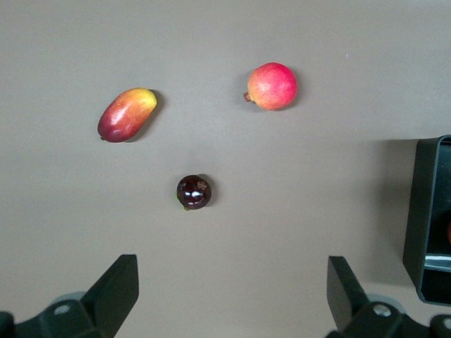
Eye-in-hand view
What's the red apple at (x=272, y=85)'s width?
Close to 7.7 centimetres.
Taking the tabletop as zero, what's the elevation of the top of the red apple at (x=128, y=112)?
Its top is 5.5 centimetres up.
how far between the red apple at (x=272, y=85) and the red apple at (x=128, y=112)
approx 25.2 centimetres
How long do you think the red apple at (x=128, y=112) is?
About 11.7 centimetres.
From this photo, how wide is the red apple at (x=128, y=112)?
It's about 6.4 centimetres across.
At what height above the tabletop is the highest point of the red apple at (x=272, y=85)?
Its top is 7.2 centimetres up.
